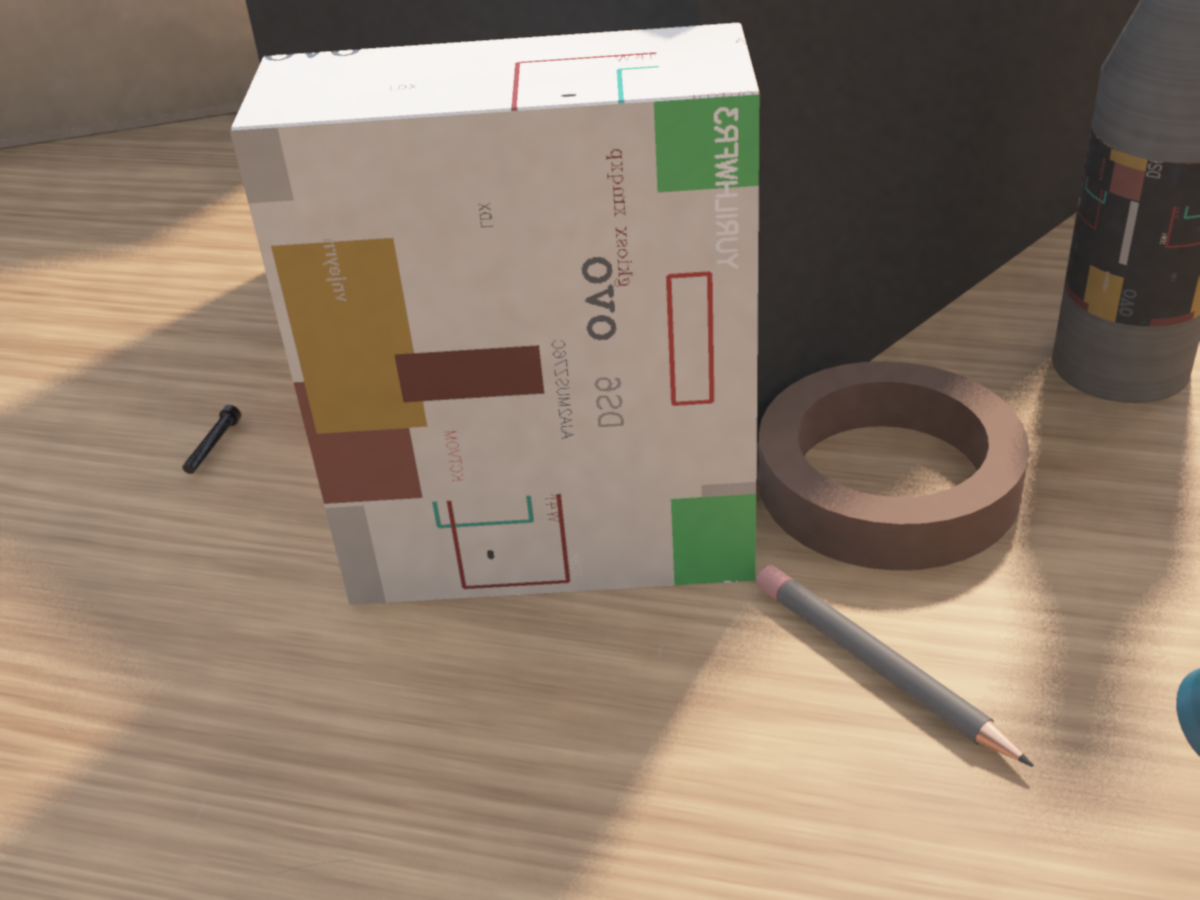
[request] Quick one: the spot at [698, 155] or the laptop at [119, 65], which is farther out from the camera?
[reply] laptop at [119, 65]
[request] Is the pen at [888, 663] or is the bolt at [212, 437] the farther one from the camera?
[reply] bolt
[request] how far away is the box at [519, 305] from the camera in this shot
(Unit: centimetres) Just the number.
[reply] 44.0
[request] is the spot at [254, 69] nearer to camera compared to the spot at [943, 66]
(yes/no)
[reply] No
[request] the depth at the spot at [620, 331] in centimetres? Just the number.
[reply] 44.7
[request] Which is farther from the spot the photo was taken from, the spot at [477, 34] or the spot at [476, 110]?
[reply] spot at [477, 34]
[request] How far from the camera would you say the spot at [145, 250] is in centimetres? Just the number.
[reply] 76.0
